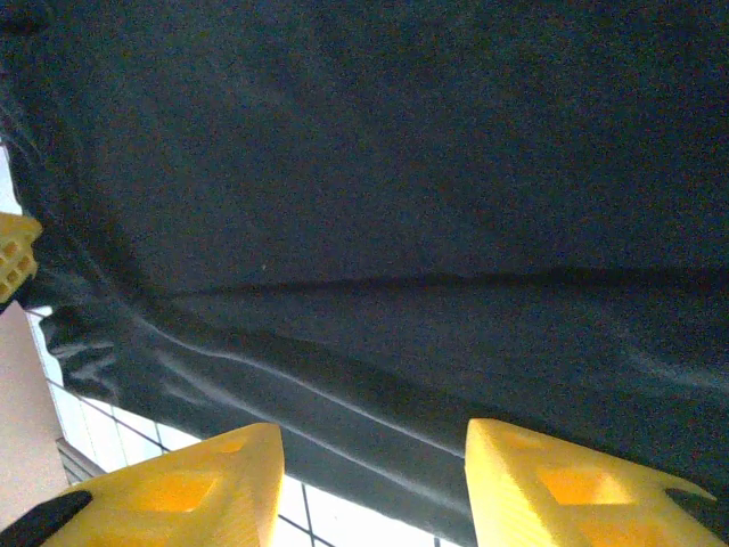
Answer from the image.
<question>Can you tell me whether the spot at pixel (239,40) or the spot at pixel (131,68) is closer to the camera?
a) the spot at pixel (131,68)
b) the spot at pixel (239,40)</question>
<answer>b</answer>
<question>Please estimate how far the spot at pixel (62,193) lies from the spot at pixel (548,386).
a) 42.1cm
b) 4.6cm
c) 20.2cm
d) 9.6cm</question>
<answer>a</answer>
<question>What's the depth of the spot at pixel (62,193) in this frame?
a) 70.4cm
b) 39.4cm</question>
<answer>b</answer>
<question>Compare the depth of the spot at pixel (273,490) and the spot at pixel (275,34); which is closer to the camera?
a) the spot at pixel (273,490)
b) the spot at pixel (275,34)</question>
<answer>a</answer>
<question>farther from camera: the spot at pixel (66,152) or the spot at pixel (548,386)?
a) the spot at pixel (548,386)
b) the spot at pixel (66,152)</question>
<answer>b</answer>
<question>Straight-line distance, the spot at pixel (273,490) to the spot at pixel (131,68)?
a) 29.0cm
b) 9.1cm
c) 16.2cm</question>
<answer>a</answer>
